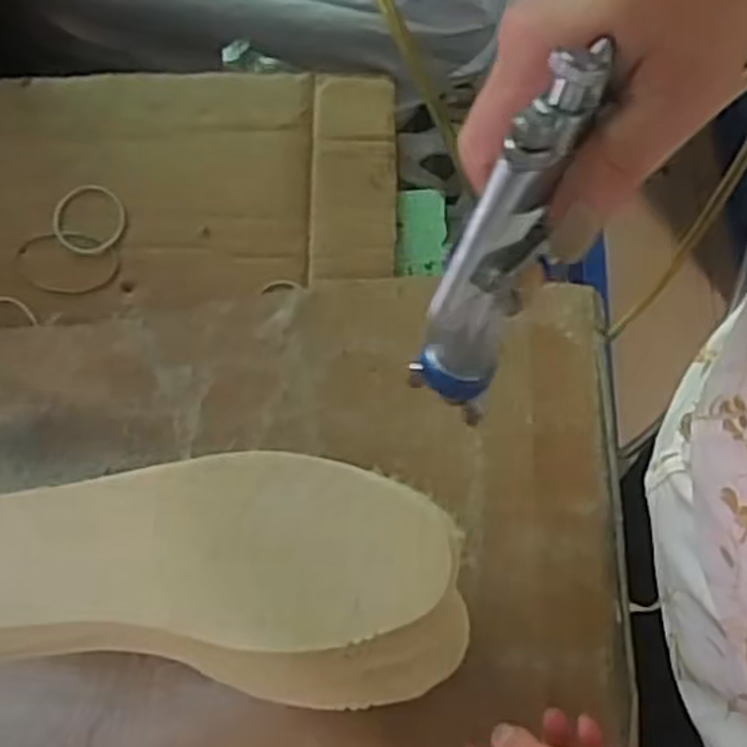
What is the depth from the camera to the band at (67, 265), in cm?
58.3
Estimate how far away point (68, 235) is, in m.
0.582
